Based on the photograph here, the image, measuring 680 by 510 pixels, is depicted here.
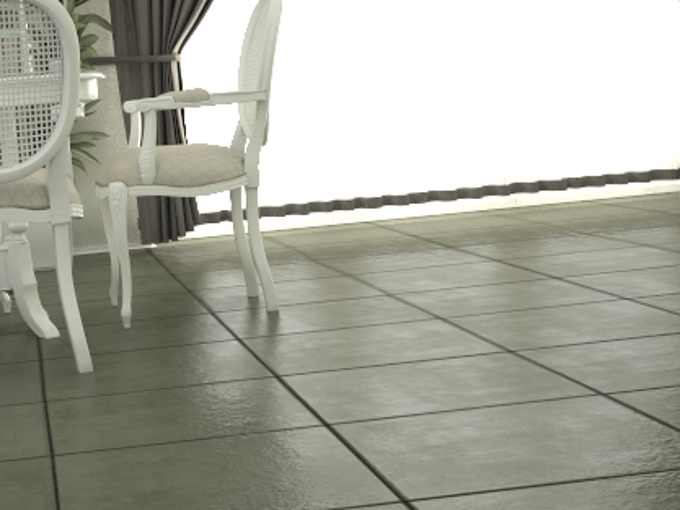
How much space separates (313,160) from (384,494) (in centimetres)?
489

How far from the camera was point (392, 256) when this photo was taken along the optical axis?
6051 millimetres

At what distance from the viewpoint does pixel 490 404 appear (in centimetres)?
319

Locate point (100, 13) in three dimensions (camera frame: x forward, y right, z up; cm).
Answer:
(704, -118, 120)

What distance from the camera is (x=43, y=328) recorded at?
4533 millimetres

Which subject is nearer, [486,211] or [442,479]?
[442,479]

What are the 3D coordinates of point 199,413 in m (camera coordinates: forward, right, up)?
(3.28, -0.32, -0.36)

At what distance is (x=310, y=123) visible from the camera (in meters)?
7.32

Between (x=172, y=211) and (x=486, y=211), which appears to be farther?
(x=486, y=211)

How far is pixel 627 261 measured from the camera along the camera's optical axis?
5.37m

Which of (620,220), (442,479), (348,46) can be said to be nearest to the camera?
(442,479)

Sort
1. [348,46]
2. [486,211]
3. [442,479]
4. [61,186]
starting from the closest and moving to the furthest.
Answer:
[442,479] → [61,186] → [348,46] → [486,211]

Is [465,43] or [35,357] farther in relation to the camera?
[465,43]

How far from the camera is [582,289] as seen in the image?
4.78 metres

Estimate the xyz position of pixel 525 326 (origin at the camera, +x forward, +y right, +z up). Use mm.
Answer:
(4143, 518, -202)

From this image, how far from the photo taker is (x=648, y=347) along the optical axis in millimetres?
3716

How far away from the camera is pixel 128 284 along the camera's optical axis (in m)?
4.60

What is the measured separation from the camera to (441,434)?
2950mm

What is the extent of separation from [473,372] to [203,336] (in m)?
1.09

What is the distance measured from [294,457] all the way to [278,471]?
0.35ft

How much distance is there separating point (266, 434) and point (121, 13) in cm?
425

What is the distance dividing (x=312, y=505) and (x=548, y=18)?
534 centimetres

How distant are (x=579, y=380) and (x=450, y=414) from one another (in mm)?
412
